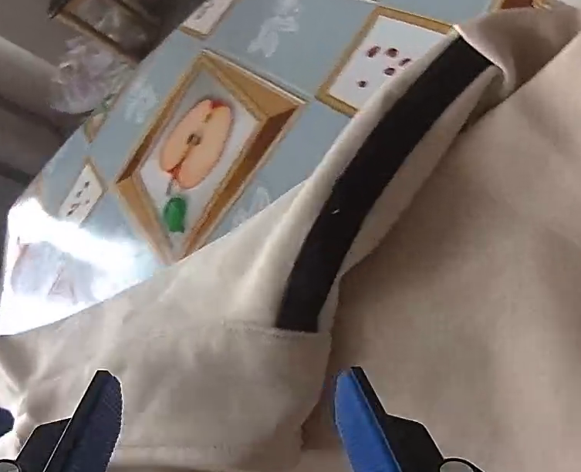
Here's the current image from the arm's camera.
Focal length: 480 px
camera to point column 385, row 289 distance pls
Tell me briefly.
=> Around 6.4 in.
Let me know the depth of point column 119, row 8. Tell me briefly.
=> I'd estimate 52.4 in.
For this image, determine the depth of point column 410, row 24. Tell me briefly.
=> That's 8.7 in.
